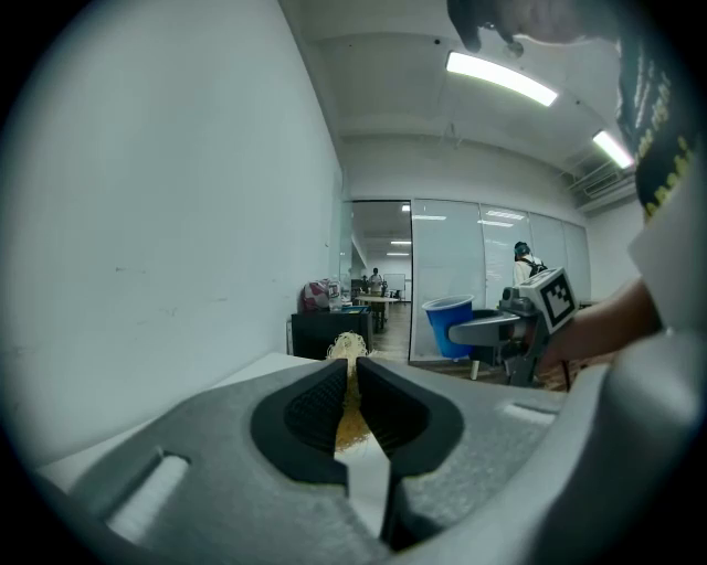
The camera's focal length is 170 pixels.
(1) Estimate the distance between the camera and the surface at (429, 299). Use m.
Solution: Roughly 2.17 meters
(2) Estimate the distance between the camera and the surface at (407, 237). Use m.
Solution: Roughly 2.83 meters
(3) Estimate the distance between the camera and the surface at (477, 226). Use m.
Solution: Roughly 2.08 meters
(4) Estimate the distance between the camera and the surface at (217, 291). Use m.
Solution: Roughly 0.41 meters
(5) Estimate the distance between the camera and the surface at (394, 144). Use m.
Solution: Roughly 2.21 meters
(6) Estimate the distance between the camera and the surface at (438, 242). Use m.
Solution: Roughly 2.17 meters
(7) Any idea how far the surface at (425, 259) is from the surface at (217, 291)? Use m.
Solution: Roughly 2.29 meters
